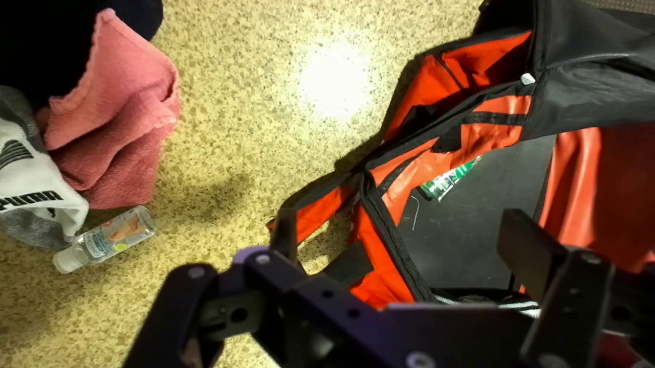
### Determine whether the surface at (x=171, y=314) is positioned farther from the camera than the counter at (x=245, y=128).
no

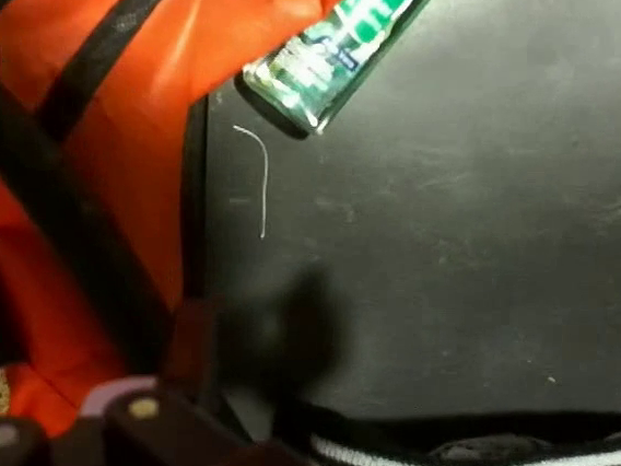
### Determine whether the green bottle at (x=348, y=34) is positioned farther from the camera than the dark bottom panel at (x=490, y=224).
no

